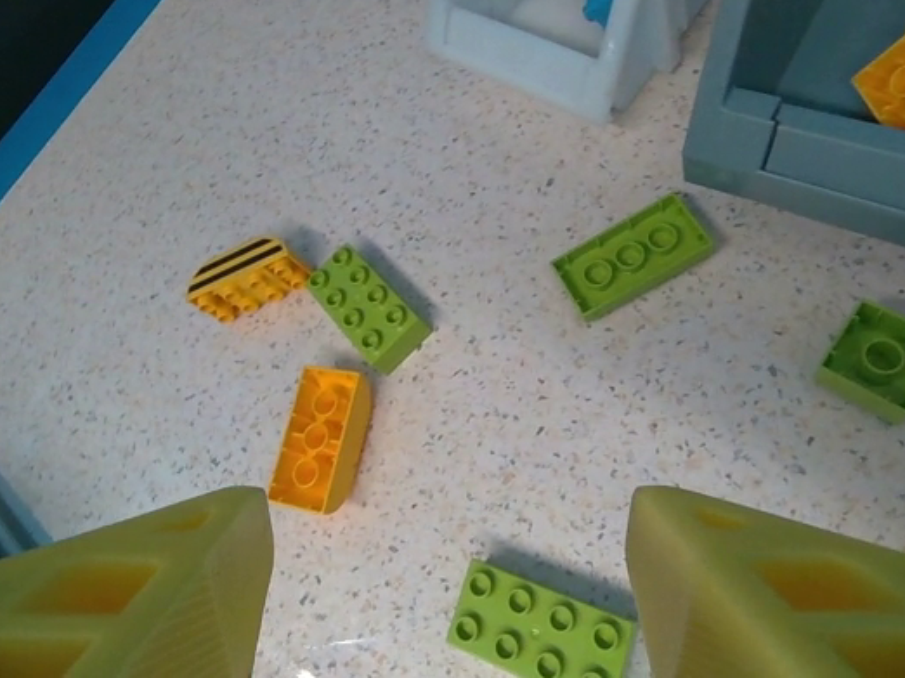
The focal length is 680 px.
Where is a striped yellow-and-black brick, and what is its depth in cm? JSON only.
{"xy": [245, 276], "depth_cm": 35.2}
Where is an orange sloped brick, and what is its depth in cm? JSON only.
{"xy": [318, 439], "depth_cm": 31.4}
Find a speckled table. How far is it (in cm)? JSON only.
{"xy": [89, 193], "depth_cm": 47.9}
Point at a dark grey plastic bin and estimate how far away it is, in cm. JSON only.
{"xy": [852, 141], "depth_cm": 23.6}
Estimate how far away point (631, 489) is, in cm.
27.0
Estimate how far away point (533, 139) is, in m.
0.359
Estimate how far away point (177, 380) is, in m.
0.378
